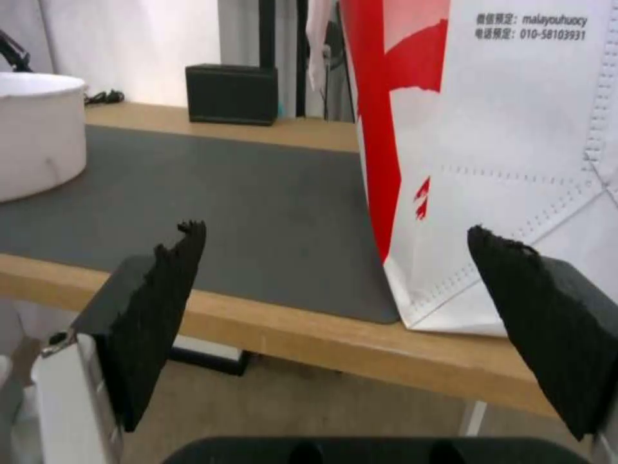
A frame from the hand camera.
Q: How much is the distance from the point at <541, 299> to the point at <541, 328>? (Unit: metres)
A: Around 0.006 metres.
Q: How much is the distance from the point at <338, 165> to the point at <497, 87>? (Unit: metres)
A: Around 0.366 metres.
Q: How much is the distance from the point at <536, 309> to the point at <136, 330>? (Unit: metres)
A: Around 0.115 metres.
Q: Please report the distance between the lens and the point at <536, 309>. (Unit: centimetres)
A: About 9.0 centimetres.
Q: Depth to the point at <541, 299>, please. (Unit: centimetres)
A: 8.9 centimetres from the camera.
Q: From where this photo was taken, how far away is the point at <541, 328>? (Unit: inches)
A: Approximately 3.5 inches.
